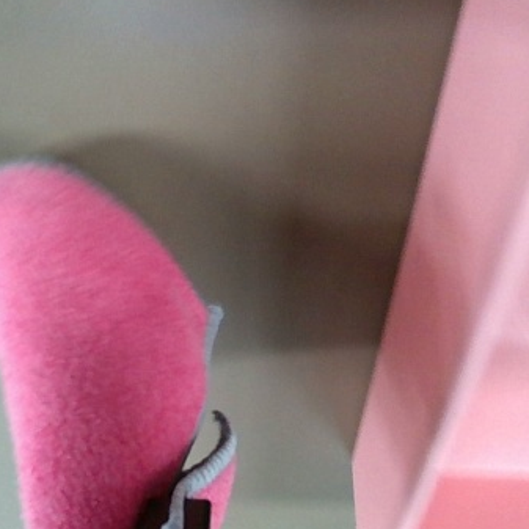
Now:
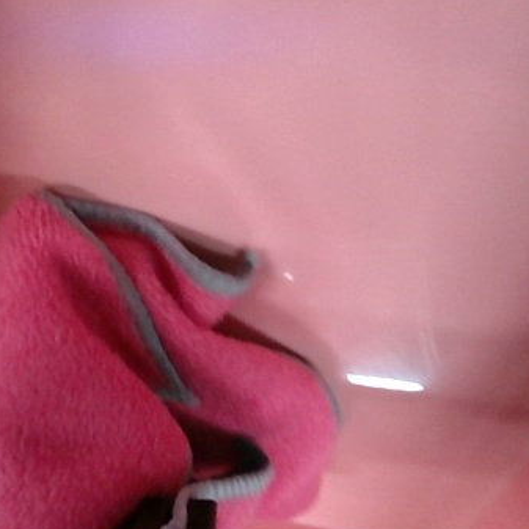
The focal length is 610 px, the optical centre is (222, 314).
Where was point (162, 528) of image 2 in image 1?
on the gripper
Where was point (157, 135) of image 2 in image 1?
out of view
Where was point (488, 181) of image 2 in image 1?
out of view
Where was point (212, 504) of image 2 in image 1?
on the gripper
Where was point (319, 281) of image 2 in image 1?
out of view
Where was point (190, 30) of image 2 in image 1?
out of view
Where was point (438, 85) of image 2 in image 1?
out of view
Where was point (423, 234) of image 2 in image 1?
out of view
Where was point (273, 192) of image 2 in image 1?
out of view
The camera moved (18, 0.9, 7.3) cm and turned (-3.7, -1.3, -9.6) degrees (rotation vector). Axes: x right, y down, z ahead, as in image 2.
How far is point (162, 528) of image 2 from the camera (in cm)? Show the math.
Match in image 1: it moves with the camera, so can't triangulate
Depth by eye ~ 14.2 cm
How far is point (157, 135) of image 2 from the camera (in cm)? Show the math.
Match in image 1: out of view, so can't triangulate
Depth by eye ~ 16.0 cm
